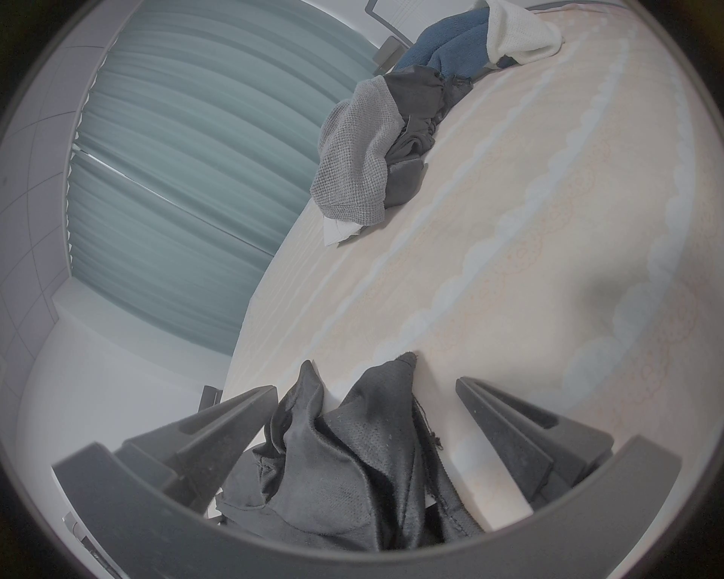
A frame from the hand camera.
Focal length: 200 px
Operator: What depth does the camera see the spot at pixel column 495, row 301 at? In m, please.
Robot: 0.086 m.
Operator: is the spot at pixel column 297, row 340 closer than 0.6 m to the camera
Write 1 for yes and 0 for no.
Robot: 1
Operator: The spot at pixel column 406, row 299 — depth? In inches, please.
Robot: 5.4 in.
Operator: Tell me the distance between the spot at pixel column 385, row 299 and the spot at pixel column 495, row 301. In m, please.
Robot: 0.084 m.
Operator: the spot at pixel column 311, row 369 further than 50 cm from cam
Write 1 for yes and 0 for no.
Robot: 0
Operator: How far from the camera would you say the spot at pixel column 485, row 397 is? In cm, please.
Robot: 6.3 cm.
